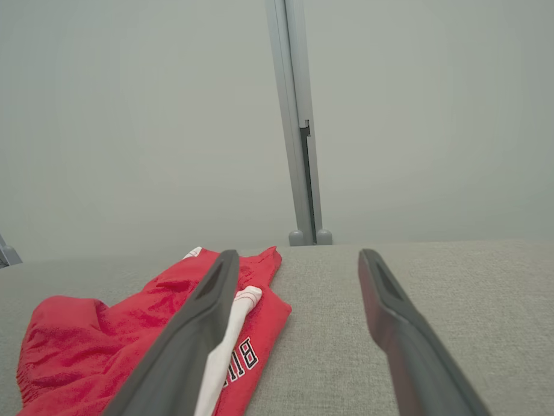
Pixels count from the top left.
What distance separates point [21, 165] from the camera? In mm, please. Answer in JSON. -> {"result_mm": 825}
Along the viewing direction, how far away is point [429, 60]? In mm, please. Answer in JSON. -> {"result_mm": 548}
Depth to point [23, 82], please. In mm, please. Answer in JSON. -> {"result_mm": 730}
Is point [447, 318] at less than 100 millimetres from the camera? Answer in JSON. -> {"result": false}
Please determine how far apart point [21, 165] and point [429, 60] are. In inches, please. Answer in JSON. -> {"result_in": 40.1}
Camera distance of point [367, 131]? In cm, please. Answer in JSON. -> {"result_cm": 61.9}
